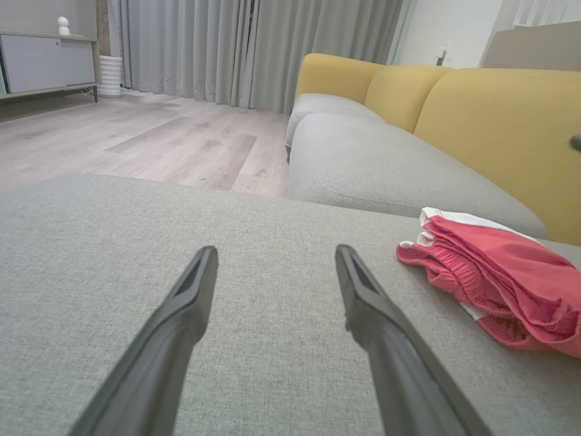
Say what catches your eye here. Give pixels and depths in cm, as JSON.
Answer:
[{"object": "yellow backrest", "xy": [523, 134], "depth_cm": 85.9}]

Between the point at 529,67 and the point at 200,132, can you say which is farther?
the point at 200,132

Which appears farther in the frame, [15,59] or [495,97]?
[15,59]

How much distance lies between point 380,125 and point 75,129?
179.2 cm

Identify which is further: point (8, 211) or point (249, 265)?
point (8, 211)

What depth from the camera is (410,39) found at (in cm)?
280.5

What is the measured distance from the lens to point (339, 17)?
324.7cm

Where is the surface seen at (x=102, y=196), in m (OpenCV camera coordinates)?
(-0.232, -0.027, 0.351)

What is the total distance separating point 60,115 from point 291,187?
2063 mm

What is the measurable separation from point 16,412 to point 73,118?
2.420 metres

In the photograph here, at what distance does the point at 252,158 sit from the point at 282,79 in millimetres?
2097

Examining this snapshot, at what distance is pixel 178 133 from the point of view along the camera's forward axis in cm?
207.8

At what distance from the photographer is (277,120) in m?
3.201

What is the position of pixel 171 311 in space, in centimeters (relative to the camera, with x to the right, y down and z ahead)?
(-3.0, 2.4, 7.3)

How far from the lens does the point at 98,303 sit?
7.90 inches

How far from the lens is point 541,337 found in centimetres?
19.2

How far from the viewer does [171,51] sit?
3341 mm

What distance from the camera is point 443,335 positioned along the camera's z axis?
9.03 inches
